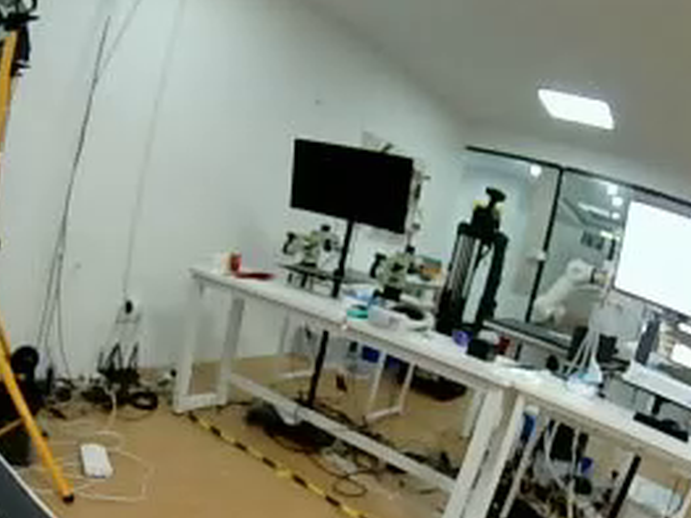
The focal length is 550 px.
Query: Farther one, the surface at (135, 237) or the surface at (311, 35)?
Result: surface at (311, 35)
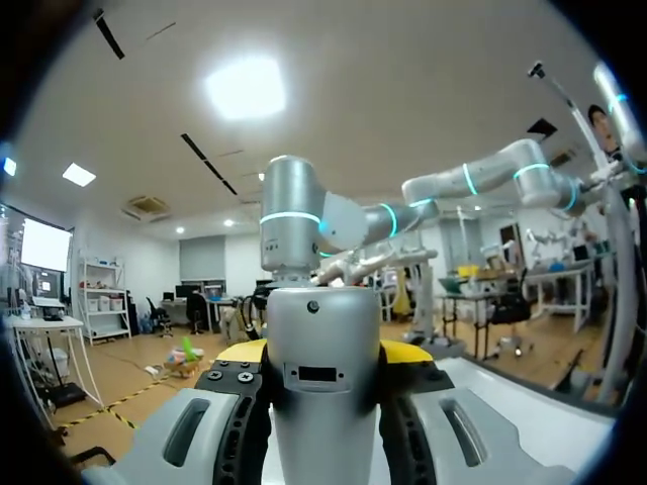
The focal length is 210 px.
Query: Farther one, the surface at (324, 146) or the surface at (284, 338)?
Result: surface at (324, 146)
